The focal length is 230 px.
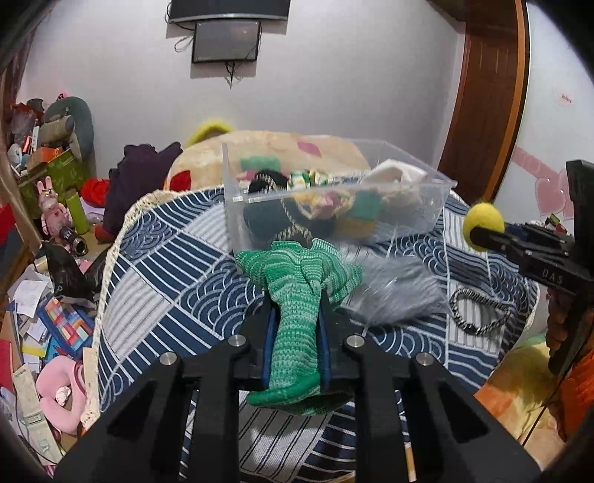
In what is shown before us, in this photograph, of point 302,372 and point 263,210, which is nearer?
point 302,372

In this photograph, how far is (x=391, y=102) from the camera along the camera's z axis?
1.515 meters

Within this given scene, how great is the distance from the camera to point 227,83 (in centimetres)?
113.3

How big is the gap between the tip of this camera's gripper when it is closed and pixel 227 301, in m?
0.073

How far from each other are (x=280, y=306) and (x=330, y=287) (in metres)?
0.035

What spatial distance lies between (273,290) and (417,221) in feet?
0.697

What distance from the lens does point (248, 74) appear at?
44.65 inches

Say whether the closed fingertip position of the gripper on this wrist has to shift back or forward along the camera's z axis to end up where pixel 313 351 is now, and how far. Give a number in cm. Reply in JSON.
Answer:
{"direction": "back", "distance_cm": 5.0}

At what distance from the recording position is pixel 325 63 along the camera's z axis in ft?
3.955

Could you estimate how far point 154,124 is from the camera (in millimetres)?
1121

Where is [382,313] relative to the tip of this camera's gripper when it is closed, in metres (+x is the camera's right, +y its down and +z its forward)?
(0.061, 0.017, 0.018)

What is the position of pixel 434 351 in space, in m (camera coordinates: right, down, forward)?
(0.106, 0.086, 0.138)

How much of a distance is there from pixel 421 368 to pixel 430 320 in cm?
12.9

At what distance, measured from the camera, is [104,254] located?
454 millimetres

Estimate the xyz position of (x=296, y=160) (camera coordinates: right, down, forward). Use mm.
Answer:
(-4, -216, 590)

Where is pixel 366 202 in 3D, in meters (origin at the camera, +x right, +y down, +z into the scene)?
(0.062, -0.034, 0.196)

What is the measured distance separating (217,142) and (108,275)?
0.610 metres

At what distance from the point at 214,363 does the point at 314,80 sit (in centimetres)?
166.1

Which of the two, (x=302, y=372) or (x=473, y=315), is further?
(x=473, y=315)

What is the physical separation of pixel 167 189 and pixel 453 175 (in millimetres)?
2350

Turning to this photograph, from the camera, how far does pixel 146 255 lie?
0.669ft

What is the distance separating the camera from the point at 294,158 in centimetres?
65.7

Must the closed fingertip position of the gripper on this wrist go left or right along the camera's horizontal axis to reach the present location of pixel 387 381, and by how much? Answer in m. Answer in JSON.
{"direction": "right", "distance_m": 0.027}

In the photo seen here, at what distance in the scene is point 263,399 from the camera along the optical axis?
69mm

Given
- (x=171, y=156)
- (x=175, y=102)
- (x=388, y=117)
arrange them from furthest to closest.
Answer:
(x=388, y=117) → (x=175, y=102) → (x=171, y=156)

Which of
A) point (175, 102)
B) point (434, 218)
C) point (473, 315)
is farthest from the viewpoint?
point (175, 102)

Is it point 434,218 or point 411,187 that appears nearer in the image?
point 411,187
